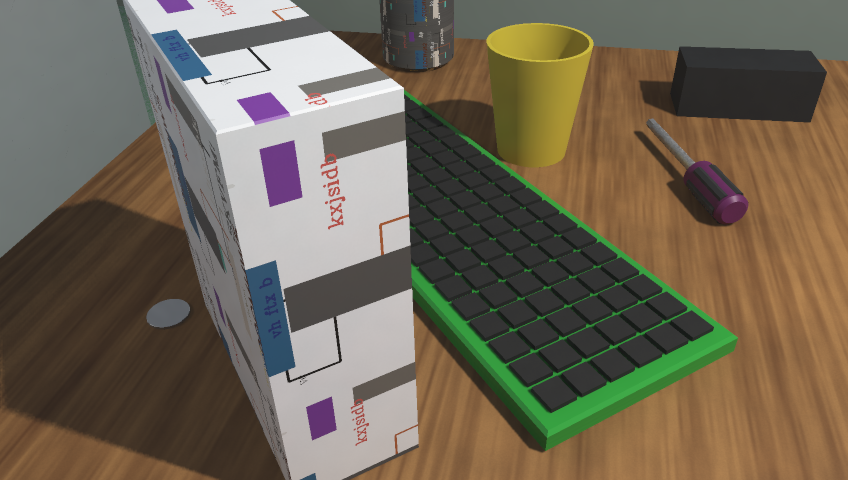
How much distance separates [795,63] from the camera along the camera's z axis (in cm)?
59.8

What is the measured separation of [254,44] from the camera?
267mm

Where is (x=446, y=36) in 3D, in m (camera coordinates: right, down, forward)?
(0.022, -0.202, 0.701)

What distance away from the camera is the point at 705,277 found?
44.5 centimetres

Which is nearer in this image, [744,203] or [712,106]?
[744,203]

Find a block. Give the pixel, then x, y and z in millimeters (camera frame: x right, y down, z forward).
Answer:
(747, 84), at (273, -131, 598)

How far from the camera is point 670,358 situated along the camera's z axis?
371mm

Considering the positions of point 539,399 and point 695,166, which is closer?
point 539,399

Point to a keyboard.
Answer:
(539, 291)

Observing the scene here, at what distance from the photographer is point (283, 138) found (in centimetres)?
22.2

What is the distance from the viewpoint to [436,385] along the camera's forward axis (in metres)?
0.378

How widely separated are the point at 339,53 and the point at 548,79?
10.95 inches

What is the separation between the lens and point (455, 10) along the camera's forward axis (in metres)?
2.724

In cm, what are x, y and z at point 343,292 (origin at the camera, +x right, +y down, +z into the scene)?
(-3.0, 2.0, 26.8)

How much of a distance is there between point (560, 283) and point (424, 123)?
0.735ft

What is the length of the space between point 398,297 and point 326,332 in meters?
0.032

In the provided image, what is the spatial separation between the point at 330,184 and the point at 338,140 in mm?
16

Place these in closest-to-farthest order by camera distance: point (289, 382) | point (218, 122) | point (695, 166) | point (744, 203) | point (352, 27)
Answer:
1. point (218, 122)
2. point (289, 382)
3. point (744, 203)
4. point (695, 166)
5. point (352, 27)

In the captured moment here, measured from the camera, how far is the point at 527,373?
1.182 ft
